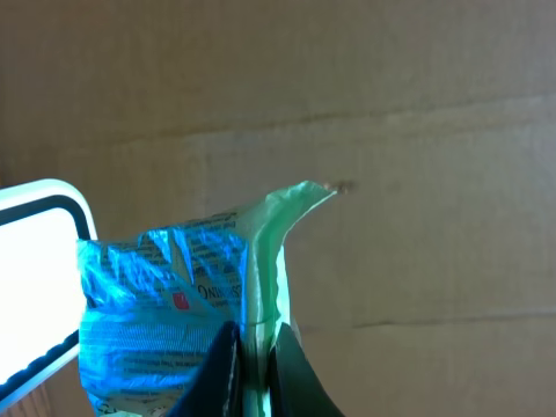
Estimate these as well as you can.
> please estimate depth for the surface at (329, 184)
around 24.8 centimetres
> please estimate depth for the surface at (224, 19)
around 23.5 centimetres
> please estimate depth for the surface at (304, 285)
around 26.1 centimetres
> please estimate depth for the surface at (430, 81)
around 23.6 centimetres
> please estimate depth for the surface at (261, 139)
around 24.6 centimetres
> please estimate depth for the surface at (405, 210)
around 24.9 centimetres
